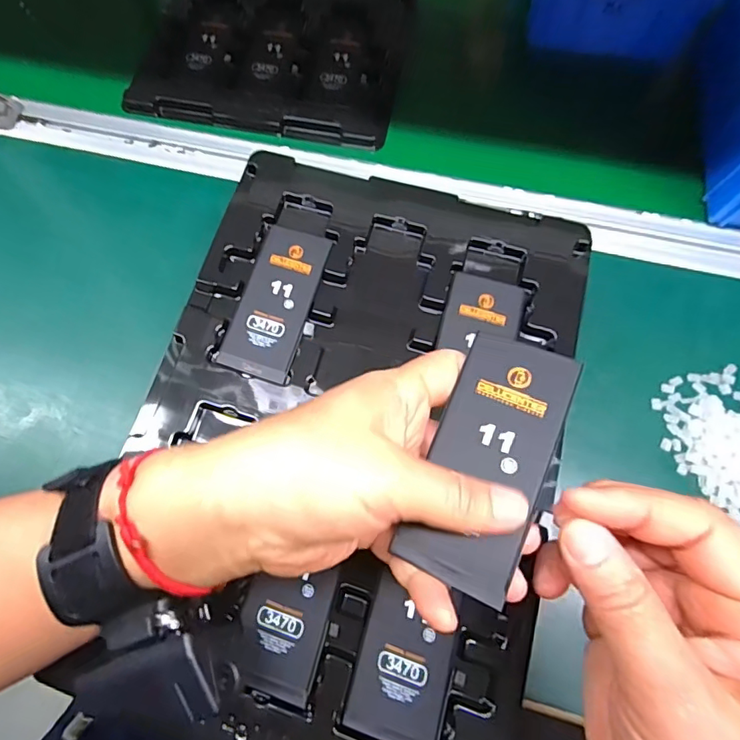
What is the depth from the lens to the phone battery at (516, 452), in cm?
20.1
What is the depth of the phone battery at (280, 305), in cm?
31.5
